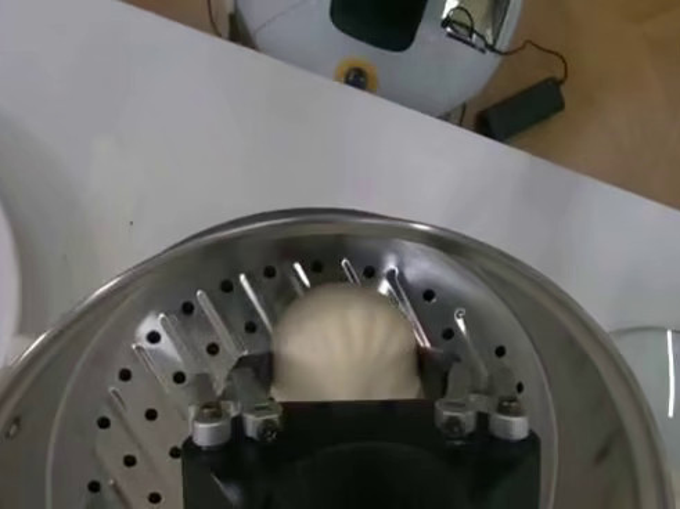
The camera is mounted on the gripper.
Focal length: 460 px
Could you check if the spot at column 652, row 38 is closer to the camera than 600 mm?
No
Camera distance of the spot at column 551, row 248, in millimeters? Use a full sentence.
From where the picture was taken, the spot at column 551, row 248 is about 416 mm away.
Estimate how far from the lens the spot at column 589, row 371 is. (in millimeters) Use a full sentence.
From the look of it, the spot at column 589, row 371 is 217 mm from the camera.
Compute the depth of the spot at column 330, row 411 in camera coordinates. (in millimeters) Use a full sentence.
The depth of the spot at column 330, row 411 is 157 mm.
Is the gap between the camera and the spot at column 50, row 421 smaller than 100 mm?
No
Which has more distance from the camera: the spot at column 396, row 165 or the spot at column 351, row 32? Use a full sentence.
Comparing the spot at column 351, row 32 with the spot at column 396, row 165, the object at greater depth is the spot at column 351, row 32.
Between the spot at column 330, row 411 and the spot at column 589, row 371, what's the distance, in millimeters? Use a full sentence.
Between the spot at column 330, row 411 and the spot at column 589, row 371, the distance is 137 mm.
